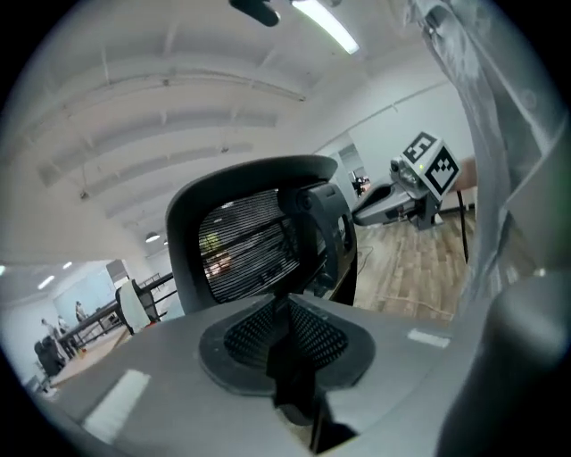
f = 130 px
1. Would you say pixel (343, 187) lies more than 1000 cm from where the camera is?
nope
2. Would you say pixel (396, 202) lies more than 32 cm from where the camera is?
nope
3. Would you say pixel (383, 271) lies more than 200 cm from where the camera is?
nope
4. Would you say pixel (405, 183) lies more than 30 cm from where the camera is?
nope
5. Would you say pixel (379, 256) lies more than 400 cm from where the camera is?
nope
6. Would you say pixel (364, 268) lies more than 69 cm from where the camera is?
yep
